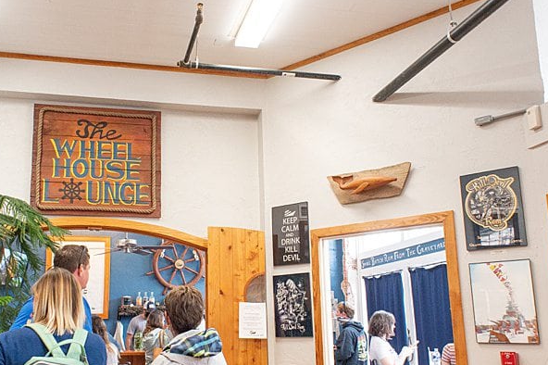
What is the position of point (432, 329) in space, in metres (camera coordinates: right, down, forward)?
(2.32, 2.21, 8.32)

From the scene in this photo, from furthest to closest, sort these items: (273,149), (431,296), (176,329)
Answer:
1. (431,296)
2. (273,149)
3. (176,329)

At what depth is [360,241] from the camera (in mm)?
10252

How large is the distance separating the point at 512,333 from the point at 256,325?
1893mm

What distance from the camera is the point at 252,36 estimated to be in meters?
4.38

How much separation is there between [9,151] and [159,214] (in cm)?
142

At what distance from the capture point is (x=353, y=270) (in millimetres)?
10221

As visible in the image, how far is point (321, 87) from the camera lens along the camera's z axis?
486cm

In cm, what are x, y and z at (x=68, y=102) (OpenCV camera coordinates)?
(-187, -73, 474)

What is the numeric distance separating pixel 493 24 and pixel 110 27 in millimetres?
2842

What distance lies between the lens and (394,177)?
4266 millimetres

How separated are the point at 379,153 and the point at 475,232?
95 centimetres

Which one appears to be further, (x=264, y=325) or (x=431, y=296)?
(x=431, y=296)

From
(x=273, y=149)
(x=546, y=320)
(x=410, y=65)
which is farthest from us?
(x=273, y=149)

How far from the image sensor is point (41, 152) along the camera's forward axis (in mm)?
4524

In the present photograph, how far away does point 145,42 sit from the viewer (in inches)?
180

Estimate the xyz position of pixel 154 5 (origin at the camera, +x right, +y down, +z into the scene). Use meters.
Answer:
(-0.92, -1.33, 4.11)

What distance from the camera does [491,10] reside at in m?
3.38

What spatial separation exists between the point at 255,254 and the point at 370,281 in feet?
18.9

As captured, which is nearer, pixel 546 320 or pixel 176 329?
pixel 176 329

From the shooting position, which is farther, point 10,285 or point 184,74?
point 184,74

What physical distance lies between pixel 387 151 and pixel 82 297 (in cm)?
294

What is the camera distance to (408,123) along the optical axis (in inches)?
172
